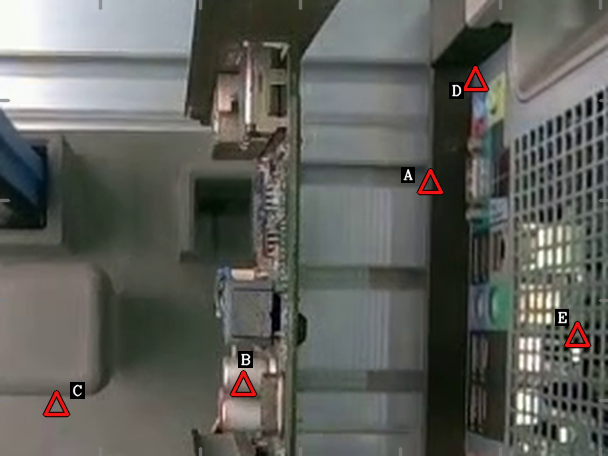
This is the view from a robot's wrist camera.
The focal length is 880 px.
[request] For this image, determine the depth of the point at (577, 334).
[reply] About 244 millimeters from the camera.
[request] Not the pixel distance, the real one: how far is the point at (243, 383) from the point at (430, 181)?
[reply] Roughly 205 millimeters in a straight line.
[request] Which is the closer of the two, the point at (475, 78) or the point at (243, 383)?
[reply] The point at (243, 383), it seems.
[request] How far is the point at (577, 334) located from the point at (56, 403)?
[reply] approx 185 millimeters
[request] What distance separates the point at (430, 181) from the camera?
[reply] The point at (430, 181) sits about 337 millimeters away.
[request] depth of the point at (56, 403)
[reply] Depth: 318 millimeters.
